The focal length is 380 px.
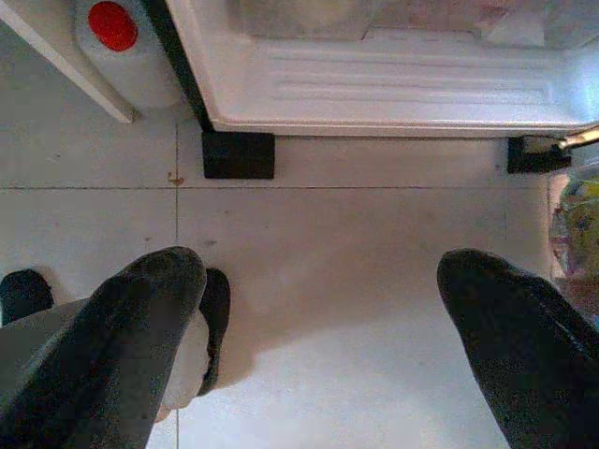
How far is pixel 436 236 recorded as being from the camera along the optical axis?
625 millimetres

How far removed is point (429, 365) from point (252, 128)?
476mm

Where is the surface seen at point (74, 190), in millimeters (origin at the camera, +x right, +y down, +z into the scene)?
(-358, -46, 598)

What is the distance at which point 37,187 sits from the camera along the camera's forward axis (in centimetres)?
59.6

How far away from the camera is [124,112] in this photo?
1.841ft

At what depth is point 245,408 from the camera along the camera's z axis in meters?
0.602

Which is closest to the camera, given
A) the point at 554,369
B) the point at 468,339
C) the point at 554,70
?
the point at 554,369

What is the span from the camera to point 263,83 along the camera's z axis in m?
0.506

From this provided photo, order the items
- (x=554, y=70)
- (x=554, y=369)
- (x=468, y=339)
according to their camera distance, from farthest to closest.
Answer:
(x=554, y=70)
(x=468, y=339)
(x=554, y=369)

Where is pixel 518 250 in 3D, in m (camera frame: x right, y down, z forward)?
(0.365, 0.051, 0.624)

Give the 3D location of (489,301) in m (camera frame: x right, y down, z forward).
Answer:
(0.041, 0.017, 0.080)

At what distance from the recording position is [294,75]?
0.510 m

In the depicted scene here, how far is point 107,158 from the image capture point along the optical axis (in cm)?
60.3

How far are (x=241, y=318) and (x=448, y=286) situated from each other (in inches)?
21.25

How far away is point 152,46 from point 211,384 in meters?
0.475

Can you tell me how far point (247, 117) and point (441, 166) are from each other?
32.8cm

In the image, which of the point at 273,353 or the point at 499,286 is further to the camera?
the point at 273,353

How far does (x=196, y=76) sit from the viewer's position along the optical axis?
15.48 inches

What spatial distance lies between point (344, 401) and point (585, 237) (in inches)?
18.66

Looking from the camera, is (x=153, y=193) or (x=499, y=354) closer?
(x=499, y=354)

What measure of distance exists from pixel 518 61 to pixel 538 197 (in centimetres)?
23.0

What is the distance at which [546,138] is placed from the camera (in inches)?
24.12
